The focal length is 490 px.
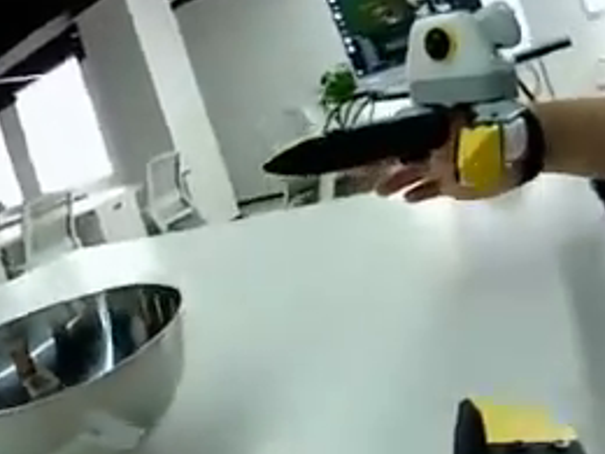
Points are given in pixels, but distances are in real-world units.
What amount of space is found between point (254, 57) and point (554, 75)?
9.746ft

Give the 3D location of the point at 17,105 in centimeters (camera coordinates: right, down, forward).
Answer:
(-341.0, -143.7, 509.2)

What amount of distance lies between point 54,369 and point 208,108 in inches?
193.42

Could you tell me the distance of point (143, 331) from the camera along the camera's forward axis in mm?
338

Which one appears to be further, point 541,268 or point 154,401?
point 541,268

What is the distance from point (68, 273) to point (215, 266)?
0.45 m

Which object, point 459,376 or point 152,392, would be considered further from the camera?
point 459,376

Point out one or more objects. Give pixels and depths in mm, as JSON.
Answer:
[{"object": "white table", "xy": [364, 399], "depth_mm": 305}, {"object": "shiny round stainless steel bowl", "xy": [57, 376], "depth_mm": 328}]

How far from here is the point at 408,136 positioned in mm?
347

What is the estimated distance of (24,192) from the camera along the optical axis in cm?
540.3

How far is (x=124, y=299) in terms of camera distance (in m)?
0.35

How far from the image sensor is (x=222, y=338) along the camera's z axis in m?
0.46

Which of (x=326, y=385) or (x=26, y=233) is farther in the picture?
(x=26, y=233)

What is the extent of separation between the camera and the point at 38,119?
16.875 ft

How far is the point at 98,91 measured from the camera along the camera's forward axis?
4.34 m

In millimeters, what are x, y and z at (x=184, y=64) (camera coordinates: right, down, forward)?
(-1115, -1584, 4504)

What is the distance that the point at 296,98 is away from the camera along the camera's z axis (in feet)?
15.32

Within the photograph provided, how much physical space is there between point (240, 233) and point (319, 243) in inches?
10.10
